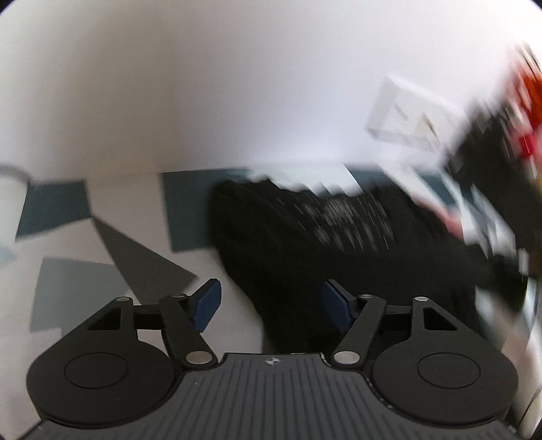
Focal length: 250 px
depth of the spot at (465, 198): 46.8 centimetres
viewer distance to the spot at (193, 105): 23.6 centimetres
camera depth of the spot at (111, 272): 17.8 centimetres
